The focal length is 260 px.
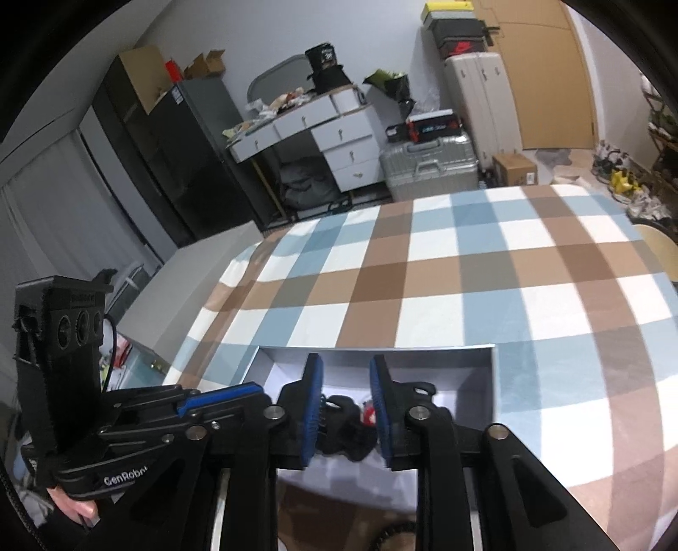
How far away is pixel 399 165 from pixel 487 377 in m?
1.235

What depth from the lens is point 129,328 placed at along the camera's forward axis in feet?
1.536

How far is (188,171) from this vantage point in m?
1.658

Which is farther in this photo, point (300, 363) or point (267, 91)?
point (267, 91)

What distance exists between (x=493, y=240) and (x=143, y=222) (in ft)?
10.728

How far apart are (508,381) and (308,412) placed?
6.62 inches

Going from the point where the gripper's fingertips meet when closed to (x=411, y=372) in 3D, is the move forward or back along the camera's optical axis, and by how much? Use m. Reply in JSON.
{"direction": "forward", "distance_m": 0.043}

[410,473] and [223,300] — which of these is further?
[223,300]

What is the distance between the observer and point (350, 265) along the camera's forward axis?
1.192 ft

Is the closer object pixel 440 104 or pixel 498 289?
pixel 498 289

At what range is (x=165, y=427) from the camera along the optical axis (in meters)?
0.103

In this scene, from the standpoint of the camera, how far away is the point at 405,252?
335mm

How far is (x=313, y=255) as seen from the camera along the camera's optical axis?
0.421m

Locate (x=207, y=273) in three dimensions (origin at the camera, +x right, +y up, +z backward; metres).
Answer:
(-0.268, 0.041, -0.454)

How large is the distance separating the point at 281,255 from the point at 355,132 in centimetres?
120.6

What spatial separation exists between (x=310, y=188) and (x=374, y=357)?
5.965 feet

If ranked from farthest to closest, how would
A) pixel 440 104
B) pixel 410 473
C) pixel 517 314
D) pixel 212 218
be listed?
1. pixel 212 218
2. pixel 440 104
3. pixel 517 314
4. pixel 410 473

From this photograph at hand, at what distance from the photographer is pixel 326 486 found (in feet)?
0.533

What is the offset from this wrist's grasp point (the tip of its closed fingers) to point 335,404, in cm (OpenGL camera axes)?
(-0.9, -4.6, -5.5)

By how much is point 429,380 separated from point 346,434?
70 millimetres

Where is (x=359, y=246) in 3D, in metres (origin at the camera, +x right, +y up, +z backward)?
(0.020, 0.071, -0.386)

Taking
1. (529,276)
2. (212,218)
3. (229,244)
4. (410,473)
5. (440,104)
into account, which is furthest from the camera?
(212,218)

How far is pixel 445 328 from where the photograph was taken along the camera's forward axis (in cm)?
23.0

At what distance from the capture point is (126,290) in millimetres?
1218

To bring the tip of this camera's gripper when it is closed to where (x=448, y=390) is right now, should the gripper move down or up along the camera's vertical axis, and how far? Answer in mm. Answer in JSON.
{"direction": "down", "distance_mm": 37}

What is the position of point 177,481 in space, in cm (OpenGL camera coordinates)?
(-4.8, -5.4, -4.8)

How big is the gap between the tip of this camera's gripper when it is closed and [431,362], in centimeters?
6.3
